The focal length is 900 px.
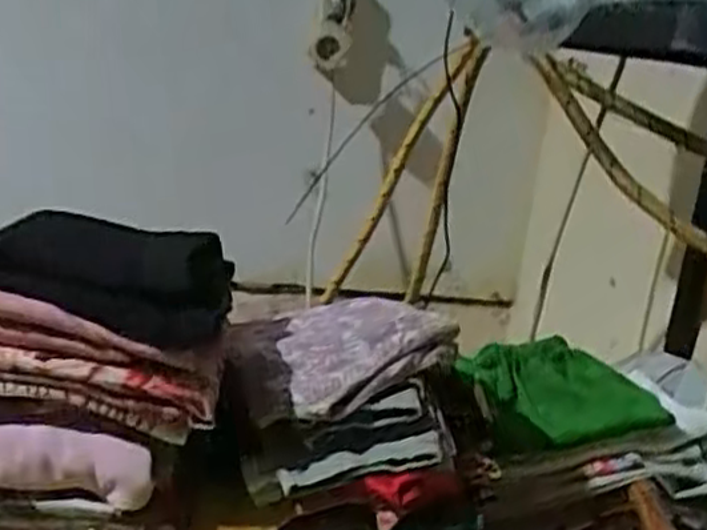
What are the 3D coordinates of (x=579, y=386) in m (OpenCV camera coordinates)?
(0.253, 0.136, 1.007)

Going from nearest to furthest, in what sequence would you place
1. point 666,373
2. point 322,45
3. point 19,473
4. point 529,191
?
point 19,473 < point 666,373 < point 322,45 < point 529,191

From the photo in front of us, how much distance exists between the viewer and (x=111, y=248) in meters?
0.895

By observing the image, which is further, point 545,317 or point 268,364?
point 545,317

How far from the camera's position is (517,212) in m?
1.573

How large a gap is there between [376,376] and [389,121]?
0.747 m

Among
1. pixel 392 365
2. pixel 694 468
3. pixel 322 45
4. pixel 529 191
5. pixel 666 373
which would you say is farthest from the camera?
pixel 529 191

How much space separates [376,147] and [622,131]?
44.6 cm

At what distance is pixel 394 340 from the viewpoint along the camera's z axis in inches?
32.15

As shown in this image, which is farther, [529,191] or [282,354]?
[529,191]

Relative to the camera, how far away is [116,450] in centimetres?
69.9

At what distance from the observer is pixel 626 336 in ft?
4.365

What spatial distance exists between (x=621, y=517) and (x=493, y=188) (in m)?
0.687

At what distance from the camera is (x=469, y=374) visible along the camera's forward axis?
988 millimetres

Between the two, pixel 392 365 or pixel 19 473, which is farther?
pixel 392 365

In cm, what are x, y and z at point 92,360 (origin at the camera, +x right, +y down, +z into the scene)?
(-20.4, 7.5, 71.1)

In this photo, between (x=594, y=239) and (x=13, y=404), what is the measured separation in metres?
0.904

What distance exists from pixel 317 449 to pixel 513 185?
0.876 meters

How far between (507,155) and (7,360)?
0.961 m

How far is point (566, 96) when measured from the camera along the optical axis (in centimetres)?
75.0

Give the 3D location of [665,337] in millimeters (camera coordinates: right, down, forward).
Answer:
(412, 96, 1190)

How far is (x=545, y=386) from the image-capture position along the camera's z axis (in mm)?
1011

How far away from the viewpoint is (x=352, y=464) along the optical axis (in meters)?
0.759
